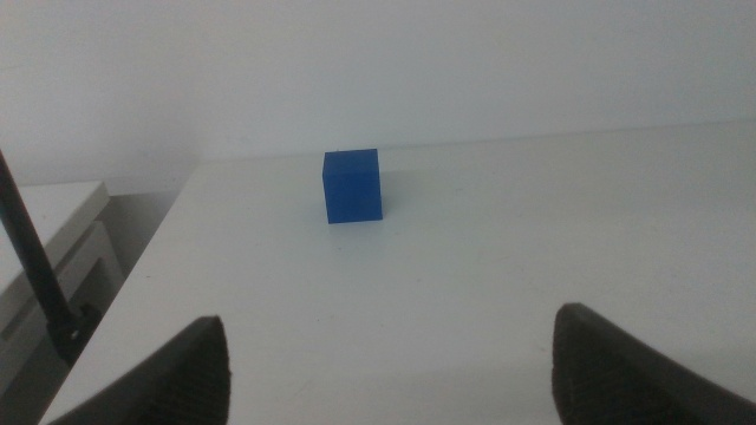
Question: How far left/right must the TCP travel to sit in line with the blue cube near (353,184), in mm? Reply in plain English.
Answer: It comes to 25 mm left.

Question: The blue cube near (353,184) — depth, in mm? Reply in plain English.
Answer: About 472 mm.

